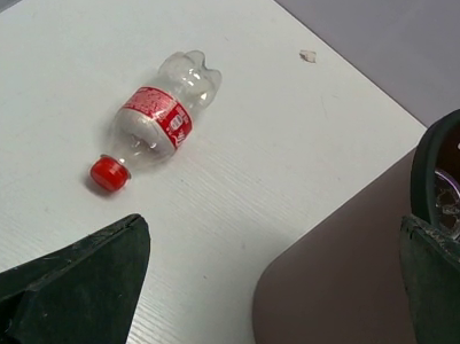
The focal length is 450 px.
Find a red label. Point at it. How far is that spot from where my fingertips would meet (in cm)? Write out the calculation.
Where the fingertips would meet: at (272, 225), depth ≈ 14.9 cm
Red label: at (150, 101), depth ≈ 40.4 cm
Forward = object depth - fingertip depth = 40.4 - 14.9 = 25.5 cm
Right of the fingertips ≈ -11.8 cm
Down from the fingertips ≈ -8.3 cm
Distance = √(forward² + right² + down²) = √(25.5² + (-11.8)² + (-8.3)²) = 29.3 cm
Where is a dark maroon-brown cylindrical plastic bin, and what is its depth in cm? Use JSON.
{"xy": [334, 334], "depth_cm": 30.0}
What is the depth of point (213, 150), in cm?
48.0
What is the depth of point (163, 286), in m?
0.390
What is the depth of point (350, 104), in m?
0.628
